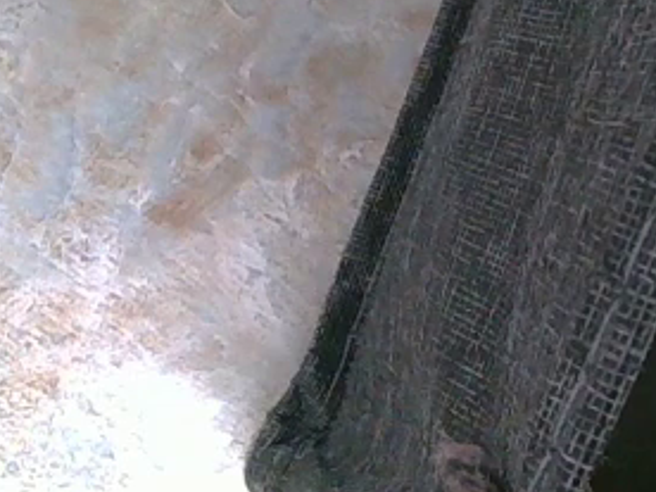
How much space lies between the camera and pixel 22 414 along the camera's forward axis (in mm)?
156

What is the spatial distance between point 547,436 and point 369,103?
91mm

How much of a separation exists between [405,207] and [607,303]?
0.249ft

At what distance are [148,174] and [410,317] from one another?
0.170ft

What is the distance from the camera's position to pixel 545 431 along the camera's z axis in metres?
0.079

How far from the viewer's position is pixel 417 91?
0.516ft

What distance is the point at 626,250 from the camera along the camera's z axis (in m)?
0.073

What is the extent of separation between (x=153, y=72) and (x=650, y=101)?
0.302 feet

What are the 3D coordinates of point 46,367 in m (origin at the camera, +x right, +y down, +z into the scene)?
(-0.043, 0.018, 0.155)

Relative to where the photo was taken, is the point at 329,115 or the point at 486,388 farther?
the point at 329,115

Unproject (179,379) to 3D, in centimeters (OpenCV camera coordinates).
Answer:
(-2.4, 2.1, 16.1)

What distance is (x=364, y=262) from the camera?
0.159m

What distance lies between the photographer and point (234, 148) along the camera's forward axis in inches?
6.10

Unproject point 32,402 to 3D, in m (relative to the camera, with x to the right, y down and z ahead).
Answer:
(-0.045, 0.024, 0.156)

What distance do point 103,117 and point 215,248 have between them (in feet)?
0.089

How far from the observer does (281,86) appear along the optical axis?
155mm

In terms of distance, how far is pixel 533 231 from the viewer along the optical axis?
0.092 metres

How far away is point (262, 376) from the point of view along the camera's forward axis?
165mm

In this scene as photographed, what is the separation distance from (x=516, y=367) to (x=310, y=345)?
0.081m
